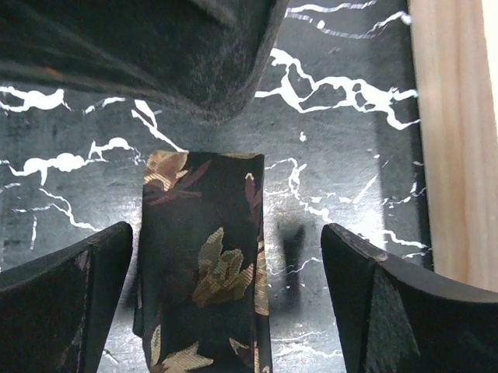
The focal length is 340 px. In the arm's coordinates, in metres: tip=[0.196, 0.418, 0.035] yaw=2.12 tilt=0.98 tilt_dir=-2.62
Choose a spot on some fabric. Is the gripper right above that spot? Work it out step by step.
Fabric: pixel (201, 315)
Spot straight below the gripper: (224, 229)
Gap right in the image ≈ -0.008 m
Gap up in the image ≈ -0.029 m
Image right, in the arm's axes = (cos(yaw), sin(yaw)) = (cos(2.12), sin(2.12)) = (-0.522, 0.853)
Image up, in the arm's axes = (-sin(yaw), cos(yaw)) = (-0.853, -0.522)
Move = gap right × image right + gap up × image up = -0.008 × (-0.522, 0.853) + (-0.029) × (-0.853, -0.522) = (0.029, 0.008) m
Goal = tip + move = (0.196, 0.418) + (0.029, 0.008) = (0.225, 0.426) m
Length of the move = √(0.029² + 0.008²) = 0.030 m
Lined up (within 0.02 m)? 0.030 ≥ 0.02, so no
